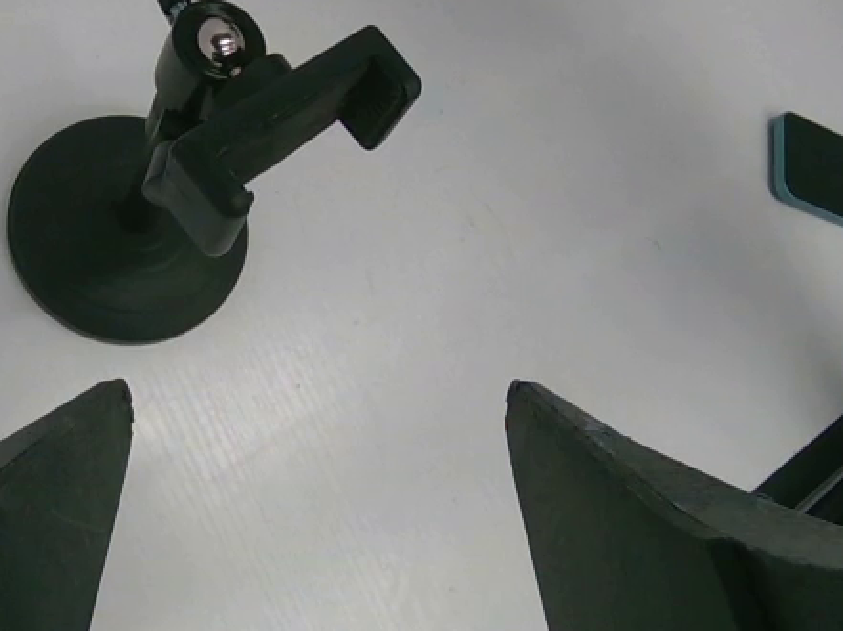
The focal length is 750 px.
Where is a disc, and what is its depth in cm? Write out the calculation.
Position in the image: (119, 276)
Edge pixels: (36, 152), (195, 325)
Apparent size = √((195 − 36)² + (325 − 152)²) = 235 px
Actual size ≈ 10.8 cm
Depth = focal length × actual size / apparent size = 750 × 10.8 / 235 = 34.5 cm
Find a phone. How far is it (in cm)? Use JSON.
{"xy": [824, 174], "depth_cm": 55.0}
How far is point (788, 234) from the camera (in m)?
0.535
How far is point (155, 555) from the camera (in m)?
0.337
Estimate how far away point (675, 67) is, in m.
0.526
